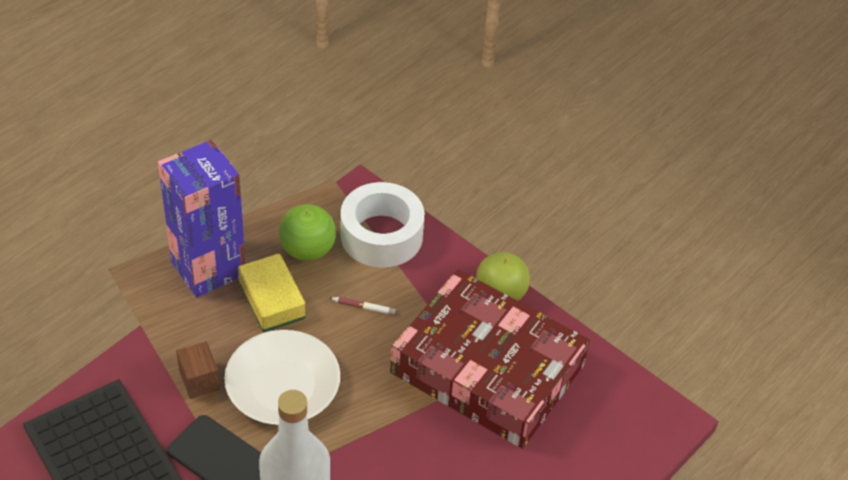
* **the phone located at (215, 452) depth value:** 1.74 metres.
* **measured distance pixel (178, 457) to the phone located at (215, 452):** 0.04 metres.
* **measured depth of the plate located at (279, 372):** 1.83 metres.
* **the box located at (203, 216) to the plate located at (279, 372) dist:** 0.22 metres.
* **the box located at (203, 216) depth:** 1.80 metres.
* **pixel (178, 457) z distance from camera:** 1.73 metres.
